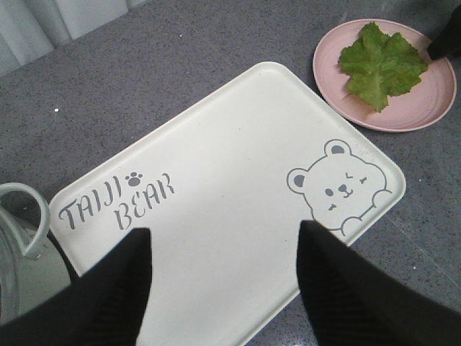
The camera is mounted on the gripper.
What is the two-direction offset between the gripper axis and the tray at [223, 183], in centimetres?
right 0.6 / down 12.5
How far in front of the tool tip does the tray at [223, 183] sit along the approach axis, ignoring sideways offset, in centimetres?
30.4
